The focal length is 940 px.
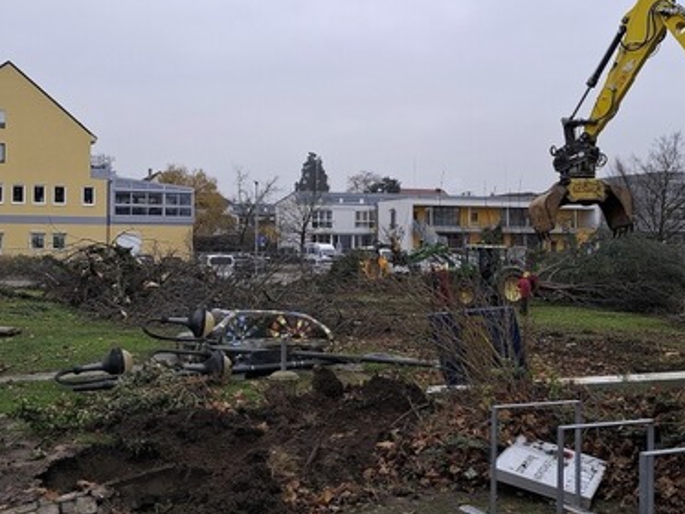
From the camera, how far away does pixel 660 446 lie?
738cm

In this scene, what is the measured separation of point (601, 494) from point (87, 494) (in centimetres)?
391

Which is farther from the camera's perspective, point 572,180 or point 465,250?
point 465,250

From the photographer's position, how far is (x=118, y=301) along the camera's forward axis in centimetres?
2427

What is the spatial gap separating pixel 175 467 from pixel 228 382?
16.7ft

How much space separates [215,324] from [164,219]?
62.4 m

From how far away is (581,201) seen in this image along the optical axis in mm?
18042

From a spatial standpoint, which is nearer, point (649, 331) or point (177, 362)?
point (177, 362)

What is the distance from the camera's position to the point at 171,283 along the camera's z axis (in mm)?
23851

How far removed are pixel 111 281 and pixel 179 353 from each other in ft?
40.9

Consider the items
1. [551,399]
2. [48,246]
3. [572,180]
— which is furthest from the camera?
[48,246]

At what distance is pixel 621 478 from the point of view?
7317 millimetres

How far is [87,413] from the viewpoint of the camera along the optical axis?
9.83 m

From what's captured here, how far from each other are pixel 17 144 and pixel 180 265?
47.7m

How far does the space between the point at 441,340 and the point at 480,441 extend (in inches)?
71.4

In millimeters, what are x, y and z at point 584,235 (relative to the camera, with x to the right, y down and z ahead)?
(10459, -906, 40129)

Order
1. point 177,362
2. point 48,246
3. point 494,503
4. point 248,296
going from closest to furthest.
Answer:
point 494,503 < point 177,362 < point 248,296 < point 48,246

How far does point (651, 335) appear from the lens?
2194 centimetres

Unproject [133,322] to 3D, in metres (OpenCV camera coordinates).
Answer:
(-4.99, 1.56, 22.45)

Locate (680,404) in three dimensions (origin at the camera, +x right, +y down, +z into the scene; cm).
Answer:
(274, 120, 751)

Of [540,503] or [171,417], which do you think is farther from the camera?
[171,417]

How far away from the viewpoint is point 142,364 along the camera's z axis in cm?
1368

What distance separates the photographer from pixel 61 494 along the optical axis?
7217 mm
